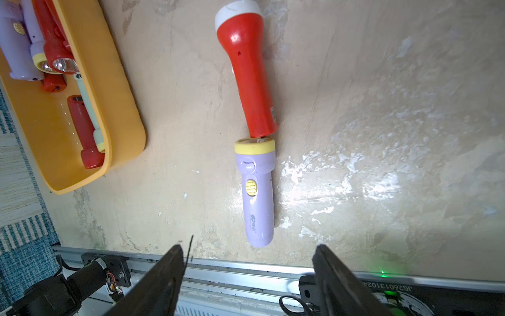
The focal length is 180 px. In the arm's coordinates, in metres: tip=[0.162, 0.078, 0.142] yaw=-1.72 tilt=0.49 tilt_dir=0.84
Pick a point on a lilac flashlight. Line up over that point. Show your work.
Lilac flashlight: pixel (255, 150)
Going straight down, the gripper lands at: (295, 179)
Offset right in the picture ≈ -0.035 m
Offset up in the picture ≈ 0.037 m
Picture right, in the arm's axes = (cos(yaw), sin(yaw)) = (cos(-1.72), sin(-1.72)) = (-0.149, -0.989)
Picture up, in the arm's axes = (-sin(yaw), cos(yaw)) = (0.989, -0.149)
Move = offset right × picture right + offset up × picture up = -0.035 × (-0.149, -0.989) + 0.037 × (0.989, -0.149) = (0.042, 0.029) m
New position = tip + move = (0.162, 0.078) + (0.042, 0.029) = (0.204, 0.107) m
Distance to move = √(0.042² + 0.029²) = 0.051 m
Lined up before the move (within 0.02 m)? 0.051 ≥ 0.02, so no
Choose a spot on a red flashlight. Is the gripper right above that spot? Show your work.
Red flashlight: pixel (239, 20)
Going straight down, the gripper lands at: (295, 179)
Offset right in the picture ≈ -0.050 m
Offset up in the picture ≈ 0.148 m
Picture right, in the arm's axes = (cos(yaw), sin(yaw)) = (cos(-1.72), sin(-1.72)) = (-0.149, -0.989)
Picture up, in the arm's axes = (-sin(yaw), cos(yaw)) = (0.989, -0.149)
Move = offset right × picture right + offset up × picture up = -0.050 × (-0.149, -0.989) + 0.148 × (0.989, -0.149) = (0.154, 0.027) m
New position = tip + move = (0.162, 0.078) + (0.154, 0.027) = (0.316, 0.105) m
Distance to move = √(0.154² + 0.027²) = 0.156 m
Lined up (within 0.02 m)? 0.156 ≥ 0.02, so no
